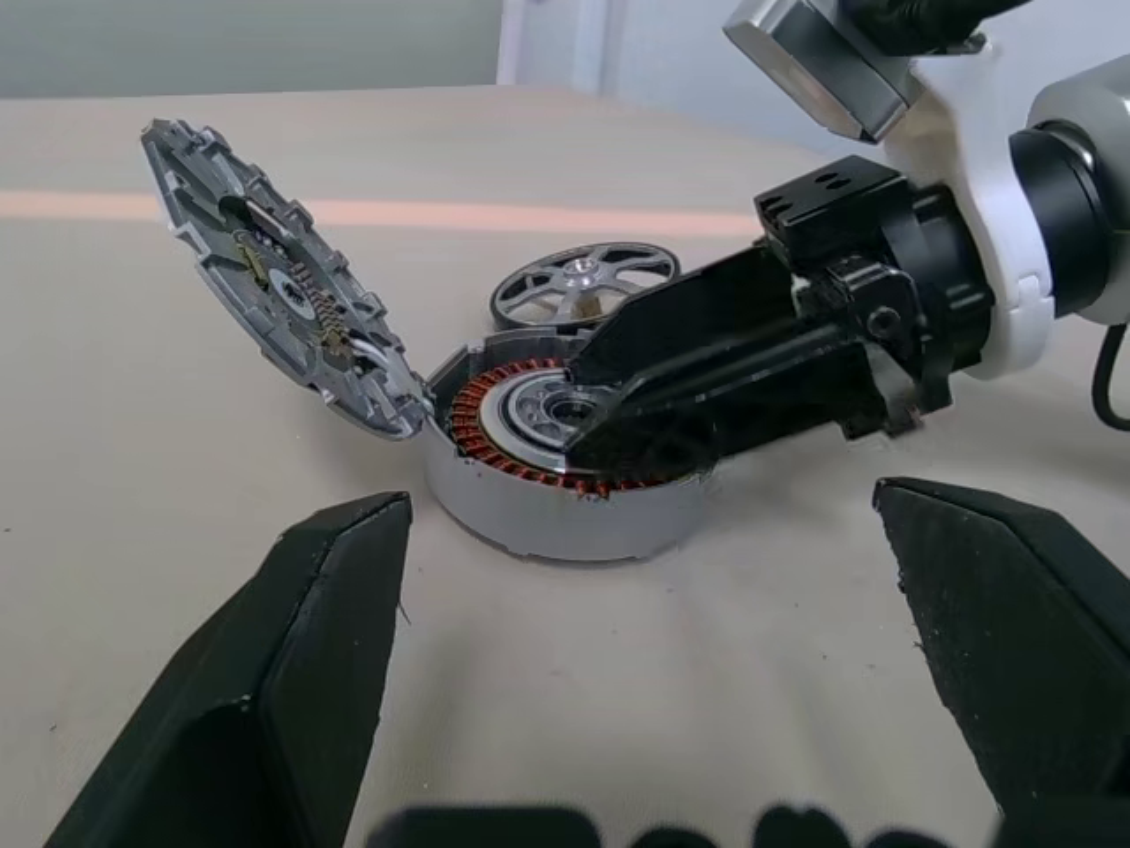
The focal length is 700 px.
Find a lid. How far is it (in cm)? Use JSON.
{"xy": [285, 283], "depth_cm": 14.7}
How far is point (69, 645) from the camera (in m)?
0.138
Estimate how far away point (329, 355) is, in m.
0.141
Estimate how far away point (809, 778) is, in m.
0.129
